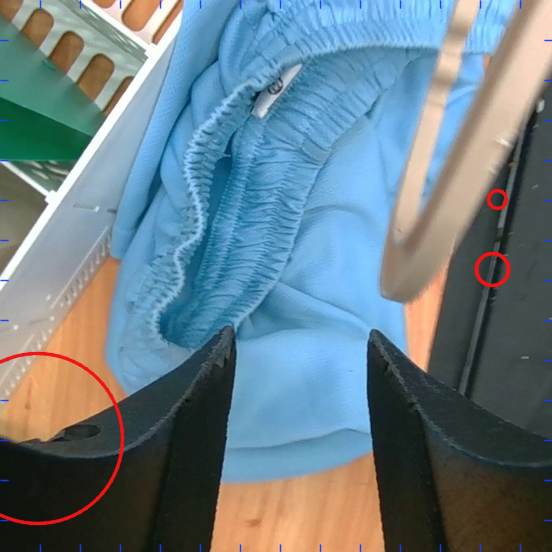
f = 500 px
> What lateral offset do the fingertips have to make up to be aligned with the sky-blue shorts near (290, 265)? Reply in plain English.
That's 7 millimeters left.
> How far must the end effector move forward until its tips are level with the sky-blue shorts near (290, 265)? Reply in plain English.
Approximately 104 millimeters.
